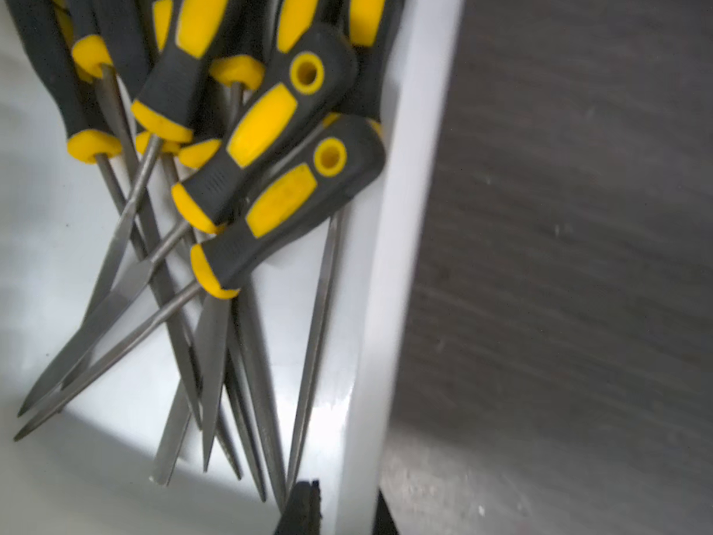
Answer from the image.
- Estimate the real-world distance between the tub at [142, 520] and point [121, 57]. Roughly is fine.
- 143 mm.
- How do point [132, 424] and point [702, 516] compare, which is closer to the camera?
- Point [702, 516].
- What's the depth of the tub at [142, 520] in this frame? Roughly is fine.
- 135 mm.
